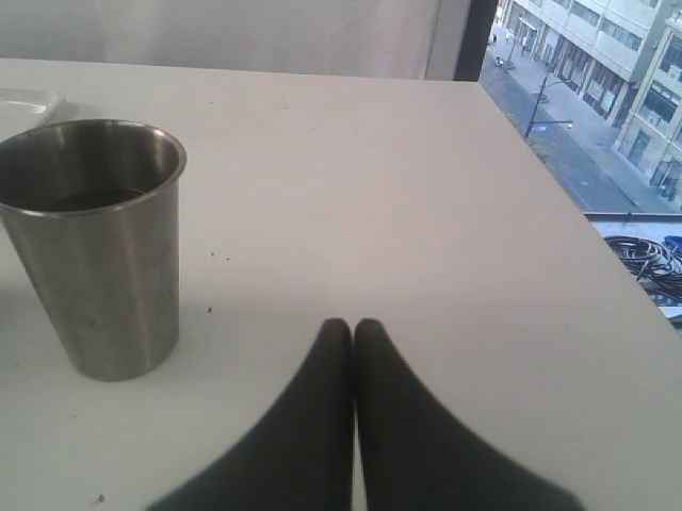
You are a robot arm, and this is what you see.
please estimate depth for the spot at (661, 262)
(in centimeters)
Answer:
123.9
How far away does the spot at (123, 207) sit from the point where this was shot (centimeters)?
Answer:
23.0
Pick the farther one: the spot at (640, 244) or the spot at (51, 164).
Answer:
spot at (640, 244)
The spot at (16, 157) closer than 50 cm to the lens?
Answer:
yes
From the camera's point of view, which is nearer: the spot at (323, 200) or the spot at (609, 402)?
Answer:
spot at (609, 402)
